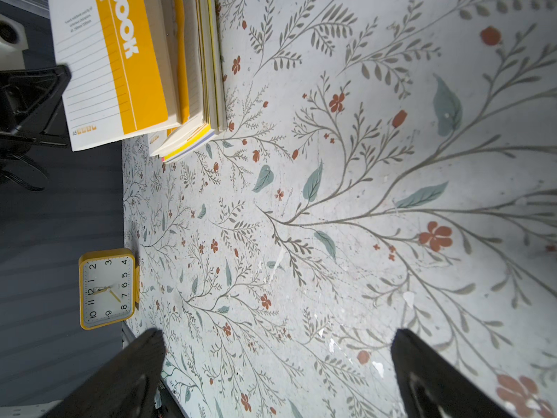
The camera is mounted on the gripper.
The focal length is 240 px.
<question>Estimate depth: the spot at 17,135.</question>
<answer>264 mm.</answer>
<question>So how far away from us is the yellow clock at pixel 107,287 in this picture?</question>
<answer>517 mm.</answer>
<question>Roughly how far is the yellow clock at pixel 107,287 from the spot at 456,321 in the actual scene?</question>
<answer>613 mm.</answer>
<question>The spot at 456,321 — depth?</question>
<answer>132 mm.</answer>
<question>Depth reading at the spot at 9,255?</question>
<answer>524 mm.</answer>
<question>Let me know the depth of the spot at 125,343.</question>
<answer>660 mm.</answer>
